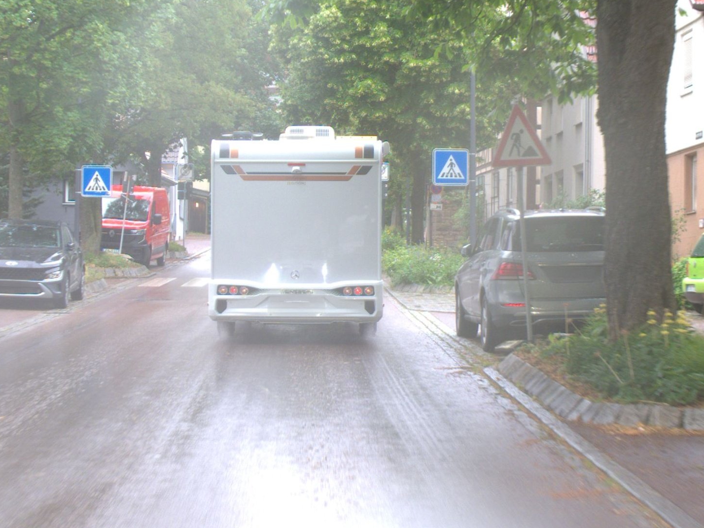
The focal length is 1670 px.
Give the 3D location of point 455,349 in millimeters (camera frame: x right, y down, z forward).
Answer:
(1276, 1046, 20494)

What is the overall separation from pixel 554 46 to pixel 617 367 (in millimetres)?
8259

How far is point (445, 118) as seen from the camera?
152 ft

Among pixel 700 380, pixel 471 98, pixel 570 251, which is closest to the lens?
pixel 700 380

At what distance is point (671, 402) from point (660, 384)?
0.18 m

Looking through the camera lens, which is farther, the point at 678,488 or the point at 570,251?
the point at 570,251

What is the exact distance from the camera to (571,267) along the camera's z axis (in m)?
19.6

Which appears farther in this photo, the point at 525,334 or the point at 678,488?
the point at 525,334

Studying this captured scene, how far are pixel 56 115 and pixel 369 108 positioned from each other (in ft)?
41.8

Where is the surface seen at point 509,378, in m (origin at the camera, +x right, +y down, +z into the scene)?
(1.62, 1.16, 17.17)

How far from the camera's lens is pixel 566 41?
68.5 ft

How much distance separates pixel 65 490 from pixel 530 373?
7802mm

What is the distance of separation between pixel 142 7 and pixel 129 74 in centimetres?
146

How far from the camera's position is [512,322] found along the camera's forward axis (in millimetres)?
19315

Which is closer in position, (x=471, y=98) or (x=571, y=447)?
(x=571, y=447)

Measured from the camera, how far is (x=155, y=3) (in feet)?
108

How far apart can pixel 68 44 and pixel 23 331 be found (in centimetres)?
1013

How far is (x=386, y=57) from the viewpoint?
152 ft

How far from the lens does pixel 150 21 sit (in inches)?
1311

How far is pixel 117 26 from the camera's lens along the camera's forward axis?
108 feet

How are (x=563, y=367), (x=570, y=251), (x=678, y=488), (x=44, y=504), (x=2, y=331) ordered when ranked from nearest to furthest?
(x=44, y=504), (x=678, y=488), (x=563, y=367), (x=570, y=251), (x=2, y=331)

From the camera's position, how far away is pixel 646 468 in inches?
422

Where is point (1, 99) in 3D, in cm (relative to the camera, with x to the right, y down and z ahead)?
(-781, -363, 3692)
